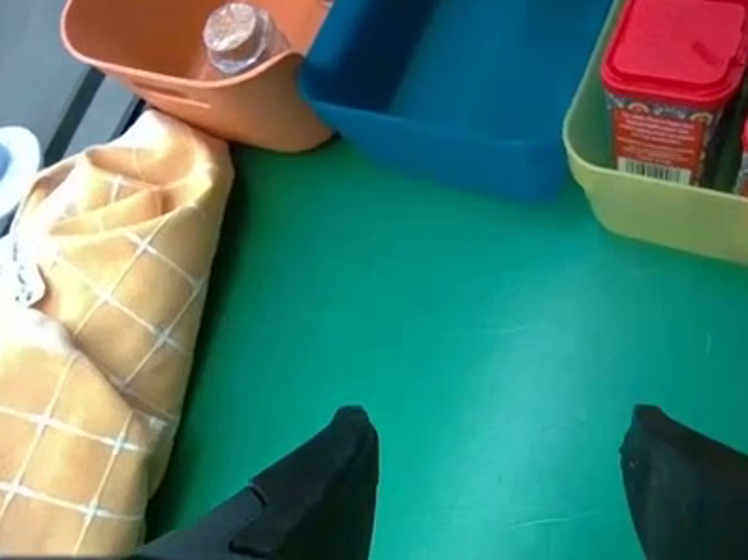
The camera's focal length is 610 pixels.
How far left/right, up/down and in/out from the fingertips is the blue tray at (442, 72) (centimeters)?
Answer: 1.1 cm to the left, 7.7 cm up, 27.9 cm forward
